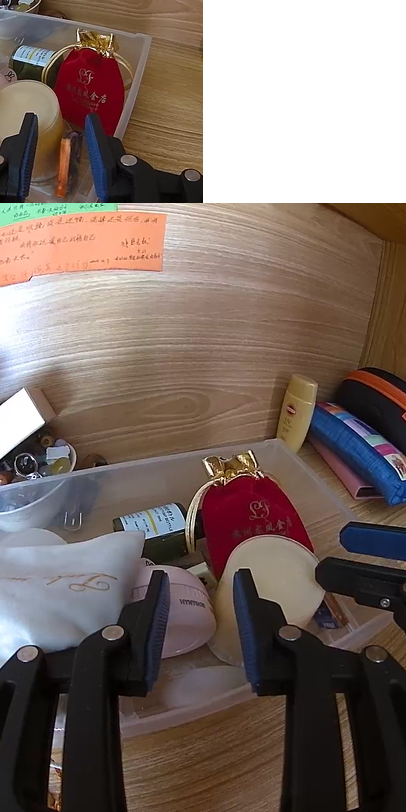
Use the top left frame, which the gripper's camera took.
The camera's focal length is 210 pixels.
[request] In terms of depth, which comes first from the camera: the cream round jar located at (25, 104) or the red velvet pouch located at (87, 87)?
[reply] cream round jar
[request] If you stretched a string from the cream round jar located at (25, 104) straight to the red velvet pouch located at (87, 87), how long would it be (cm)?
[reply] 5.6
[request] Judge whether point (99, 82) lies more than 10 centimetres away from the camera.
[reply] yes
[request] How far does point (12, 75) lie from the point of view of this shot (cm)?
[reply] 19.7
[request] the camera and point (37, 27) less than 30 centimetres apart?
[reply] yes
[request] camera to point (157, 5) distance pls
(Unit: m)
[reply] 0.279
